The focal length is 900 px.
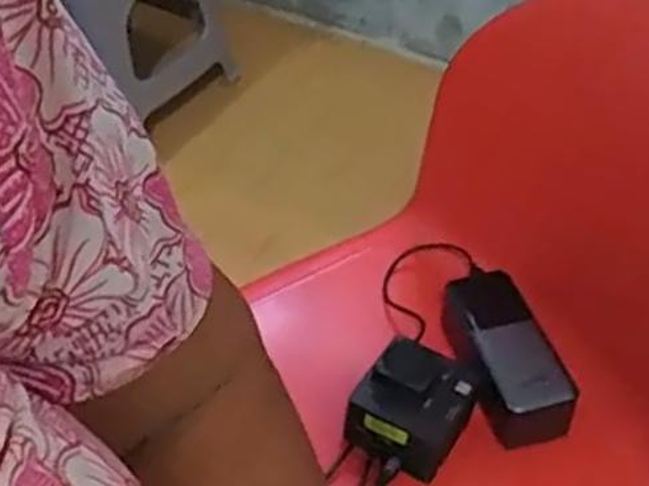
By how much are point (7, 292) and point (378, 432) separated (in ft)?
1.520

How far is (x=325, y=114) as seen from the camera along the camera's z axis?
1.671 m

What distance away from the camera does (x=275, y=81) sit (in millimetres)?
1668

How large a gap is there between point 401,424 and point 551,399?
0.351 ft

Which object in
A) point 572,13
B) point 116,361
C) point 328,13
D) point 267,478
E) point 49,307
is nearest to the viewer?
point 49,307

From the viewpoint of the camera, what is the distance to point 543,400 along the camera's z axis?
619 mm

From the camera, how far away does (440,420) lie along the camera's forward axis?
609 millimetres

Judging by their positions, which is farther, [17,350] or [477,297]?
[477,297]

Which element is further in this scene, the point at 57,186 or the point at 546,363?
the point at 546,363

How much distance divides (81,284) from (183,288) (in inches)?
2.03

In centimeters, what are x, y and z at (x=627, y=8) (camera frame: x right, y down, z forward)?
(19.3, -14.9, 57.3)

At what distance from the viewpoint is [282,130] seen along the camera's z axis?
5.635 ft

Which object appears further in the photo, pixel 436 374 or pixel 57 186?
pixel 436 374

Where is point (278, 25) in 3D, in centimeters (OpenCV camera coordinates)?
(-8.2, -38.5, 158.7)

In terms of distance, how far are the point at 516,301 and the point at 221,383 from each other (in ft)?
1.400

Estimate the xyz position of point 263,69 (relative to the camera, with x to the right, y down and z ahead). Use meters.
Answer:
(-0.113, -0.322, 1.661)

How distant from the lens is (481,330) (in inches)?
26.47

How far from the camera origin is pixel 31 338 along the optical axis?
0.207 metres

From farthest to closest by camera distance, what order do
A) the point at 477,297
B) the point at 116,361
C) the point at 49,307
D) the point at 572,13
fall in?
1. the point at 477,297
2. the point at 572,13
3. the point at 116,361
4. the point at 49,307

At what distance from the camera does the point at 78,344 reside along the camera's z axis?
22.5 cm

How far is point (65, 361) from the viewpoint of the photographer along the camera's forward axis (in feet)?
0.739

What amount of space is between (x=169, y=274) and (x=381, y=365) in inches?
15.37

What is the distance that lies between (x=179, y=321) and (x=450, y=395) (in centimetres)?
40.9
